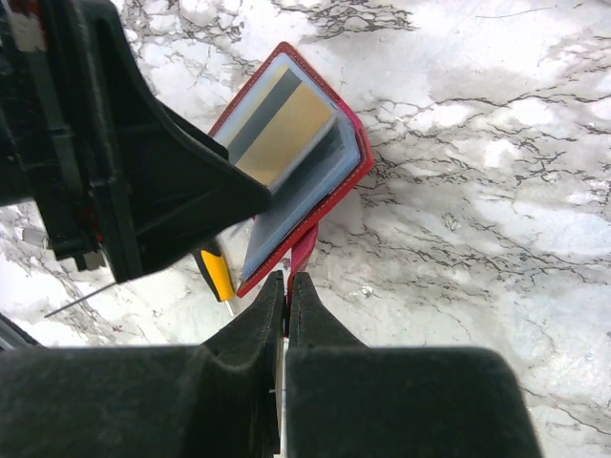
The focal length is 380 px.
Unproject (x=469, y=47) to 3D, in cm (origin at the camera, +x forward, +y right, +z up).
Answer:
(20.8, 9.0, 10.3)

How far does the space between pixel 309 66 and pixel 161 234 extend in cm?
14.5

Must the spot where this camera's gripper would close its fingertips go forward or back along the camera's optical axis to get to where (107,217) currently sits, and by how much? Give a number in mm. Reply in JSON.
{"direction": "back", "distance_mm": 18}

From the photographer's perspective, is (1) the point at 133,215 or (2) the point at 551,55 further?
(2) the point at 551,55

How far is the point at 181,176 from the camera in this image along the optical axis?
0.157m

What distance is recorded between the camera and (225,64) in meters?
0.275

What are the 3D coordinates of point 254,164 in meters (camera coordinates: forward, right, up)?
(0.259, -0.037, 0.046)

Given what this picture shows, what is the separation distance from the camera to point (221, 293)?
11.15 inches

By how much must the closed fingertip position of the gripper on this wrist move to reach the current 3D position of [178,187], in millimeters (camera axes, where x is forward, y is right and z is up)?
(9, -49, 38)

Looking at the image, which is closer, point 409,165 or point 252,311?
point 252,311

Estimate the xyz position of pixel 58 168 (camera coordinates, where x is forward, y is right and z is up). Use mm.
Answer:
(125, -85, 21)

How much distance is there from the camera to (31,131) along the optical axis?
4.55 inches

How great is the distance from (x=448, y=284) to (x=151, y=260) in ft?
0.546

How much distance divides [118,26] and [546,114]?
0.661 feet

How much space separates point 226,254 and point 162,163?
151 millimetres

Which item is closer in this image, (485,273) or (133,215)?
(133,215)

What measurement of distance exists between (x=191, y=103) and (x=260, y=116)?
0.074m

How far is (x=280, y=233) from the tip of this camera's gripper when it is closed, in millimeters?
45

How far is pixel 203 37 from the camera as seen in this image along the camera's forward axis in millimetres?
281

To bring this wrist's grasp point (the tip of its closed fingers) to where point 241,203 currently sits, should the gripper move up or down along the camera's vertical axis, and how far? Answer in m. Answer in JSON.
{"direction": "up", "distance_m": 0.034}

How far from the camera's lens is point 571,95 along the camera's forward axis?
190 mm

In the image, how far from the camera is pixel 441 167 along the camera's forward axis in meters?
0.220

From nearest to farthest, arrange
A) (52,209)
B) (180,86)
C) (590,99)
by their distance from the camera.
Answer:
(52,209)
(590,99)
(180,86)

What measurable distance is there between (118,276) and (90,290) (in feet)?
0.875

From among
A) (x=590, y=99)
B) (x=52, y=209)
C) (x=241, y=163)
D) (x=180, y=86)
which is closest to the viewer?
(x=52, y=209)

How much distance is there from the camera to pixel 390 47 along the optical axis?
0.739 ft

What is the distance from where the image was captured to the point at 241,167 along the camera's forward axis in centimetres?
26.3
